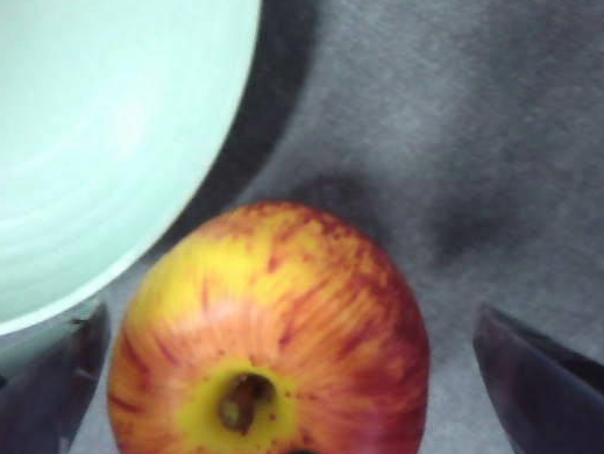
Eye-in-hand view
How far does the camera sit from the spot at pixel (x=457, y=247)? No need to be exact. 0.15 m
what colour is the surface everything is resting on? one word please grey
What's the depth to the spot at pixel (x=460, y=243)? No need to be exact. 0.15 m
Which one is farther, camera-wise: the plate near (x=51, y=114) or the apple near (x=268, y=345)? the plate
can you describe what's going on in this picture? a red and yellow apple sits on a grey surface, right next to a pale green dish that's partly out of frame. dark gripper fingers poke in at the lower left and lower right, on either side of the apple.
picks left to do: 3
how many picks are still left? 3 picks
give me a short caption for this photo apple beside a pale green dish
